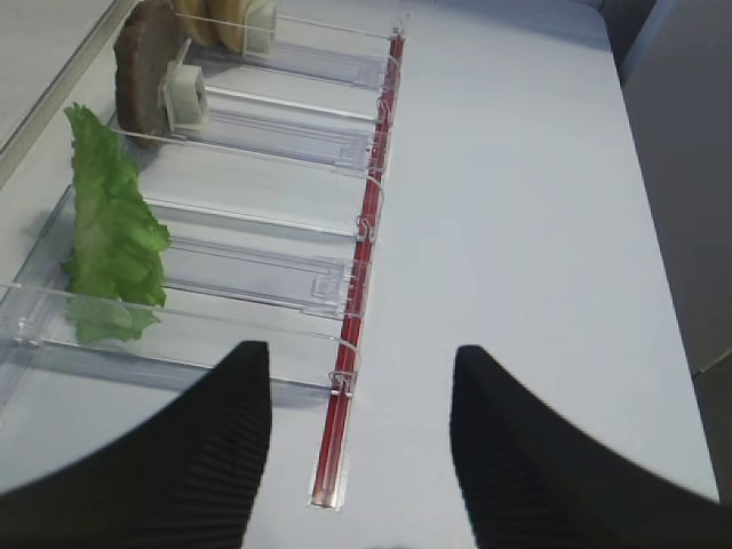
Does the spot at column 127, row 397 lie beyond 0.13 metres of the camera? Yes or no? Yes.
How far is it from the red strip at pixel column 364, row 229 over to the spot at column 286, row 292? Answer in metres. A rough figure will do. 0.07
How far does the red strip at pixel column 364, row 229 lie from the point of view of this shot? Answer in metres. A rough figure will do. 0.36
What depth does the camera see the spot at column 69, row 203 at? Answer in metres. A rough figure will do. 0.35
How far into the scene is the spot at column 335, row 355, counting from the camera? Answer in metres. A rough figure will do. 0.31
